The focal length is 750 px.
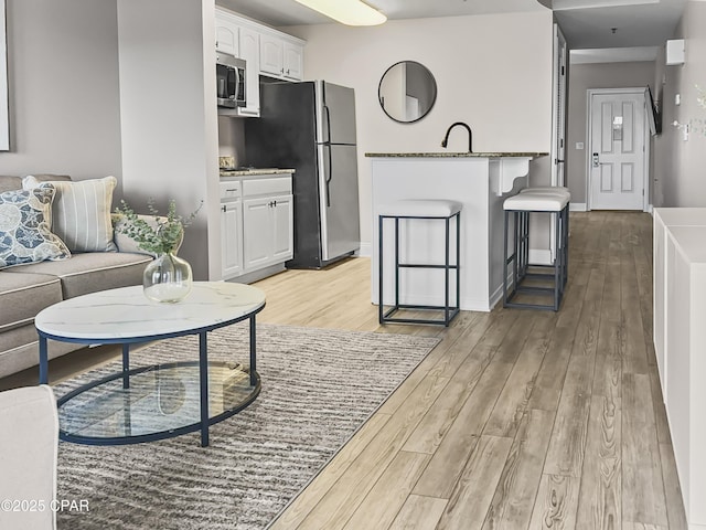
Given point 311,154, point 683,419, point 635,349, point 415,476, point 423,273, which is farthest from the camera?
point 311,154

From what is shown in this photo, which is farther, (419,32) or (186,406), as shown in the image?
(419,32)

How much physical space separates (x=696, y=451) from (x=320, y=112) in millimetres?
5244

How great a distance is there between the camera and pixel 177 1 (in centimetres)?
491

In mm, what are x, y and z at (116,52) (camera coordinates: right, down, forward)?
(-1597, -1434, 5074)

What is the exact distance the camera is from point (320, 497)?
7.38 ft

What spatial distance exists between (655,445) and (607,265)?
4.43 m

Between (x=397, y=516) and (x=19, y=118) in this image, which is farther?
(x=19, y=118)

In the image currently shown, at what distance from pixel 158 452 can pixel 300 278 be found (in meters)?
3.77

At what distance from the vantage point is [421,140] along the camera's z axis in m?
7.33

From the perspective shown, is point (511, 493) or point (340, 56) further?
point (340, 56)

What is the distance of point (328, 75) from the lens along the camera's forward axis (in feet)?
24.7

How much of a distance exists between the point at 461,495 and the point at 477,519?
0.52 ft

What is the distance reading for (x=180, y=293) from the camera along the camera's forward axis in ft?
9.39

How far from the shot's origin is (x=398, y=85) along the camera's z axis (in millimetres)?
7352

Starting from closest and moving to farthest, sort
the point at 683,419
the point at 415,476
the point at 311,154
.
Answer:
the point at 683,419 → the point at 415,476 → the point at 311,154

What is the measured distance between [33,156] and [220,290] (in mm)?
1947

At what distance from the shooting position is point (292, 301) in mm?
5301

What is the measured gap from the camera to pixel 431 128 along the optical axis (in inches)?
287

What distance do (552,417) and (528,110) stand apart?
4.53 meters

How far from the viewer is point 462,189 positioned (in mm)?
4824

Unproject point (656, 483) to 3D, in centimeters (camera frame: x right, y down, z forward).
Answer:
(94, 67, 232)

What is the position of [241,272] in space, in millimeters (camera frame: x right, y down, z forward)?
(-865, 55, 5805)
